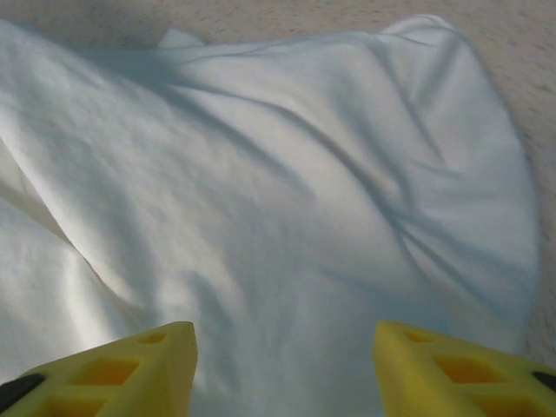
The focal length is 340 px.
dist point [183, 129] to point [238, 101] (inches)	2
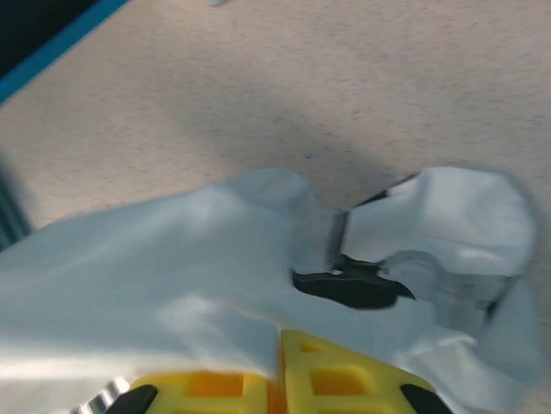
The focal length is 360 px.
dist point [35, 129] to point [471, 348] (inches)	23
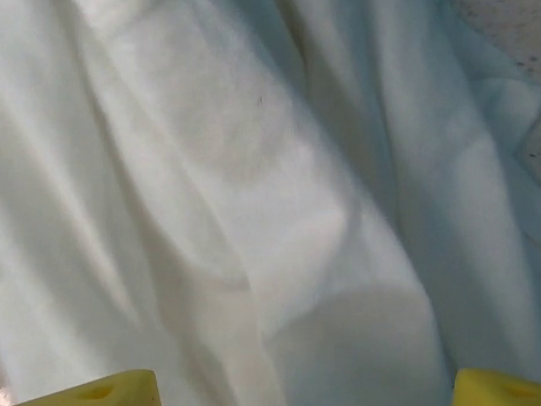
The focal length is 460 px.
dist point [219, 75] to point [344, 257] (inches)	2
